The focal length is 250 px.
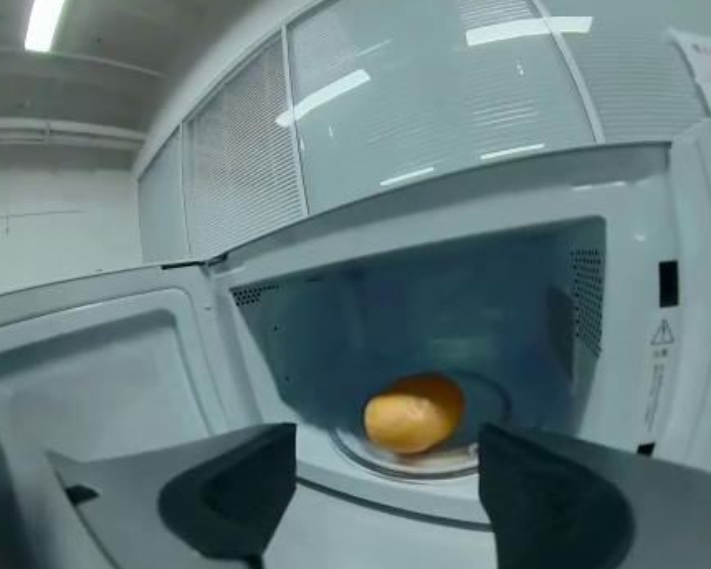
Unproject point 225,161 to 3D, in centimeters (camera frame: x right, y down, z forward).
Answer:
(-74.6, -70.7, 130.3)

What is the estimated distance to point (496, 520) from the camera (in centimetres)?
5.6

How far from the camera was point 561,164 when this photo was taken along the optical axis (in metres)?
0.088

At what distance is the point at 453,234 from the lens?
119 millimetres

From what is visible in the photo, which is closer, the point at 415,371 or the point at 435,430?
the point at 435,430

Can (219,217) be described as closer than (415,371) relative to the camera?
No

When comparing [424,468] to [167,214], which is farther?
[167,214]

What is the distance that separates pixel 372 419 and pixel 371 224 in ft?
0.498

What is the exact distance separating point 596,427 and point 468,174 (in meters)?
0.169

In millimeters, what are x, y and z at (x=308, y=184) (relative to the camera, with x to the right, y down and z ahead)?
(-199, -417, 1013)

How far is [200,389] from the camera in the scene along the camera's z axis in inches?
7.65

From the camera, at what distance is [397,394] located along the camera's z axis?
19.0cm

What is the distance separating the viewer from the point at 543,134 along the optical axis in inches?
22.51

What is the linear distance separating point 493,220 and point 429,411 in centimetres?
14.4

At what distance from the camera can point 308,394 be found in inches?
11.74

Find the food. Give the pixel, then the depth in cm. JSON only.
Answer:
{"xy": [414, 414], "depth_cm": 17.3}

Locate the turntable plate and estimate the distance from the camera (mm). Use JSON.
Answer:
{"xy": [435, 462], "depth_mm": 169}

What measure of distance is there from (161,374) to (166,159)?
2378 millimetres

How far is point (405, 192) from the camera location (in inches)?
5.06
